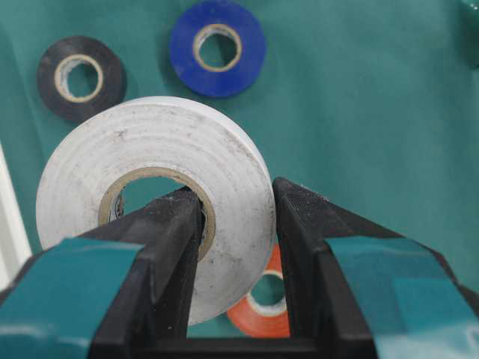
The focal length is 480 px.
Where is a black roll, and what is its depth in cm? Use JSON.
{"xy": [70, 51], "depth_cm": 37.4}
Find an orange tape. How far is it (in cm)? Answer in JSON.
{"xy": [258, 321], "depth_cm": 38.0}
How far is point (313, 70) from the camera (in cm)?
39.1
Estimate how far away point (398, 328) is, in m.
0.081
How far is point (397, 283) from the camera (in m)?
0.095
